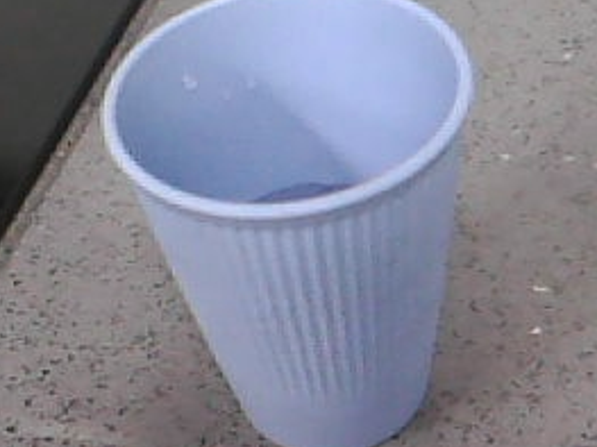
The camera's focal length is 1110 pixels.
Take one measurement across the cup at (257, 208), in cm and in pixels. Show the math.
Real span ≈ 7.1 cm
Opposite edges: (138, 191), (450, 236)
Span in pixels = √((450 - 138)² + (236 - 191)²) = 315 px
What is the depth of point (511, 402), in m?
0.308
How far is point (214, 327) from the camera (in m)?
0.262
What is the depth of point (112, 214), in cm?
38.1
